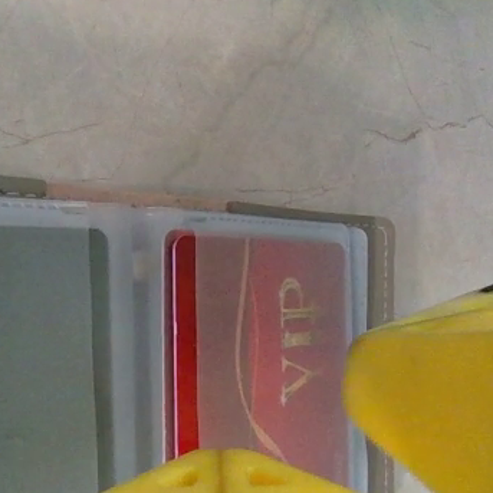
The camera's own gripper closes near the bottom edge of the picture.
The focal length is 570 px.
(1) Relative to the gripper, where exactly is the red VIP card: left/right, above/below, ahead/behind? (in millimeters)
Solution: 9 to the right / 4 up / 44 forward
